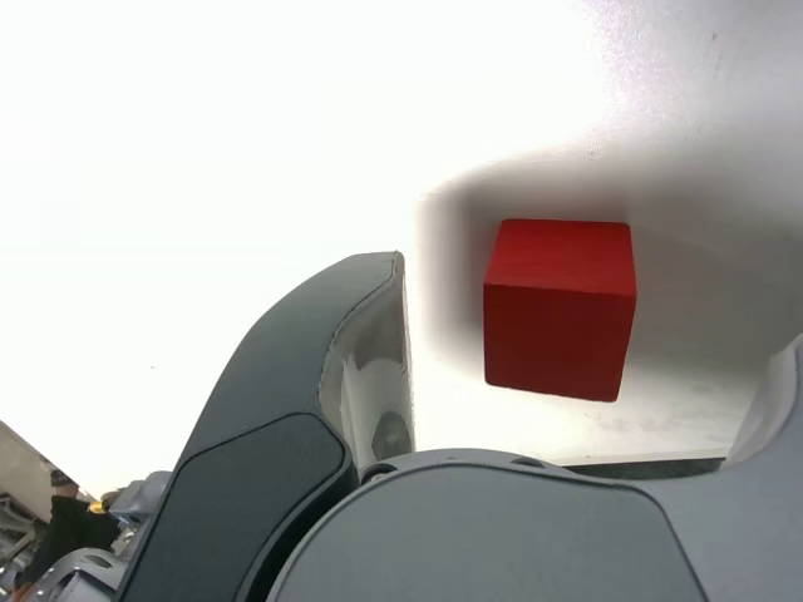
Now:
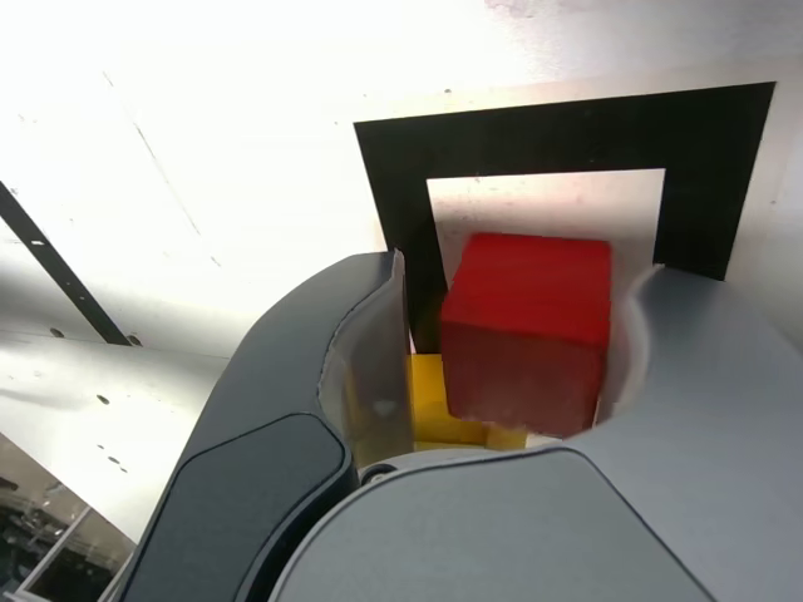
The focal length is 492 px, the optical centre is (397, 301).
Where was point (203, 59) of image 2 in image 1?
[441, 444]
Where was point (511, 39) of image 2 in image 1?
[620, 439]
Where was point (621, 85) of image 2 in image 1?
[689, 455]
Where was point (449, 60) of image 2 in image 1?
[587, 446]
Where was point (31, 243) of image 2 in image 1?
hidden
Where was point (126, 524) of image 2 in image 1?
out of view
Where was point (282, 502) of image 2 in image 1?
on the gripper
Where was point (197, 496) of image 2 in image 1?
on the gripper
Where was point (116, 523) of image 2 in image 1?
out of view
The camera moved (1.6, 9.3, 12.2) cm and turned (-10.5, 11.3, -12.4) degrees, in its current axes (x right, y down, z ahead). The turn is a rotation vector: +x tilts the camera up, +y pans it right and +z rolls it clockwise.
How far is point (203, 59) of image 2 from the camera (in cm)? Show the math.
In image 1: (441, 444)
Lens distortion: small
With the camera's turn undone = (441, 444) rotated by (10.5, -11.3, 12.4) degrees = (323, 347)
Shift in y = 347 − 59 = 288 px
Pixels from centre = 347 − 301 = 46 px
Depth = (focal length × move down − pixels from centre × move ahead) ÷ shift = (492 × 9.3 − 46 × 12.2) ÷ 288 = (4575.6 − 561.2) ÷ 288 = 4014.4 ÷ 288 = 13.9 cm
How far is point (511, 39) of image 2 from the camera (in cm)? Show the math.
In image 1: (620, 439)
Lens distortion: small
With the camera's turn undone = (620, 439) rotated by (10.5, -11.3, 12.4) degrees = (484, 371)
Shift in y = 371 − 39 = 332 px
Pixels from centre = 371 − 301 = 70 px
Depth = (focal length × move down − pixels from centre × move ahead) ÷ shift = (492 × 9.3 − 70 × 12.2) ÷ 332 = (4575.6 − 854) ÷ 332 = 3721.6 ÷ 332 = 11.2 cm
